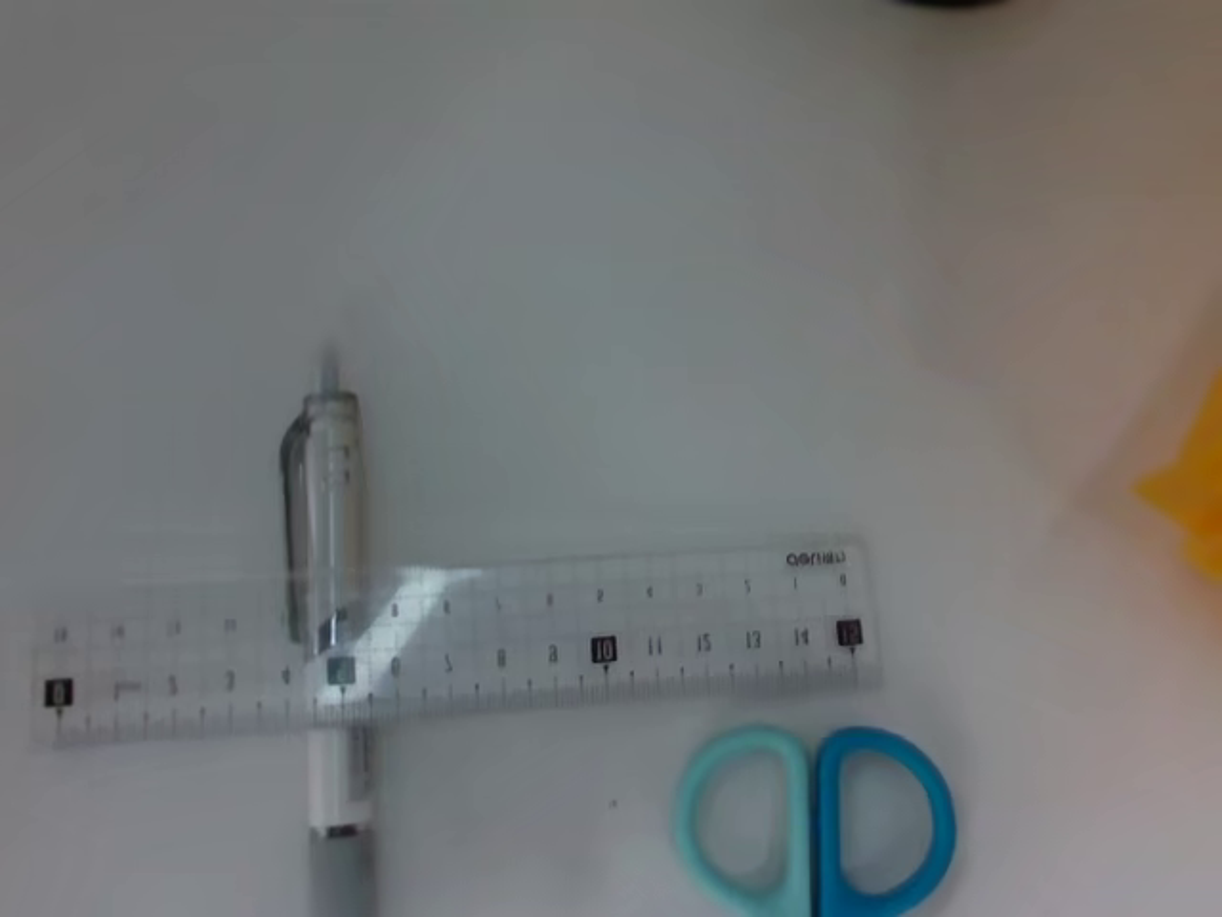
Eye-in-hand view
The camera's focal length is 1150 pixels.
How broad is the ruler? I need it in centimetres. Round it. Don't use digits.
Three centimetres
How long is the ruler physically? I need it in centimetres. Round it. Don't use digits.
Sixteen centimetres
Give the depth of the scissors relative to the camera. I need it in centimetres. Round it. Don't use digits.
Twenty-two centimetres
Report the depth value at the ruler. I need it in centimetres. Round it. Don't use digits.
Twenty-two centimetres
